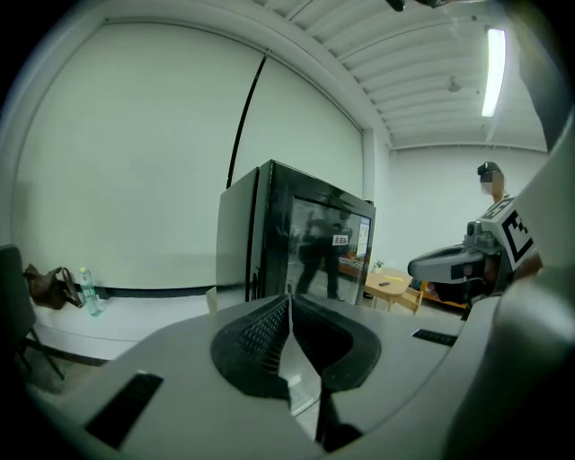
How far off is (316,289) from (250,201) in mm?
194

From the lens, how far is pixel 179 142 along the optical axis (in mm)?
571

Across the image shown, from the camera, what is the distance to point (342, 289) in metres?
0.309

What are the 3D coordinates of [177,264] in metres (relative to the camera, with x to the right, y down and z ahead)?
(-0.644, 0.204, 0.650)

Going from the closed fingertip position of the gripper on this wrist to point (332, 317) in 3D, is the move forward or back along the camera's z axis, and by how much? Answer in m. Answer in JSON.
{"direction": "back", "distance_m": 0.039}

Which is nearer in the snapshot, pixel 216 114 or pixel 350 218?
pixel 350 218

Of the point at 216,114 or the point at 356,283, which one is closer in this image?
the point at 356,283

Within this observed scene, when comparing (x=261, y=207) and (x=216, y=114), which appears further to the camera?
(x=216, y=114)

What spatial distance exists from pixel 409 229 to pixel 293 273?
2847 mm

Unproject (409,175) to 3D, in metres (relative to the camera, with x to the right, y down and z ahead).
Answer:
(2.301, -1.030, 1.976)

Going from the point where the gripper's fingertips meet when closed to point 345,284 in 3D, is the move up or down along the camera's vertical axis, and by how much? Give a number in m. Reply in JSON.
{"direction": "down", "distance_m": 0.084}

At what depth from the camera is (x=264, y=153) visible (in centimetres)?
90.8

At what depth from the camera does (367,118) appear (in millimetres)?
1466

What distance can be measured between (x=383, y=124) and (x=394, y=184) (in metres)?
1.133

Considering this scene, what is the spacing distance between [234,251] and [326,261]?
0.176 metres

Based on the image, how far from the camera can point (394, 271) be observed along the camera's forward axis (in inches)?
59.87

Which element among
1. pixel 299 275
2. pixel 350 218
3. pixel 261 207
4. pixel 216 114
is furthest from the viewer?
pixel 216 114

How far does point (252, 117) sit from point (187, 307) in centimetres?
136.0

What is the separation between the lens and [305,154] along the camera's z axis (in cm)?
112.2

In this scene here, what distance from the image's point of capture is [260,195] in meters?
0.179

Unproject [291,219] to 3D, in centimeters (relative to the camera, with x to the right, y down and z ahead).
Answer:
(0.5, -1.4, 19.3)

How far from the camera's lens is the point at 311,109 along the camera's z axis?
43.42 inches

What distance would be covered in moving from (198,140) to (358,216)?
92.0 cm

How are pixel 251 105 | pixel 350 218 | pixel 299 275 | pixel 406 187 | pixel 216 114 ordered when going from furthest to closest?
pixel 406 187 → pixel 251 105 → pixel 216 114 → pixel 350 218 → pixel 299 275

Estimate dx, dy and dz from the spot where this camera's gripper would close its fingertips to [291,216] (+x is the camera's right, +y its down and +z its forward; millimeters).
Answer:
(-3, -73, 82)

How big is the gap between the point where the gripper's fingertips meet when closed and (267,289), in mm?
83

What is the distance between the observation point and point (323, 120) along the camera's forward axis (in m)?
1.217
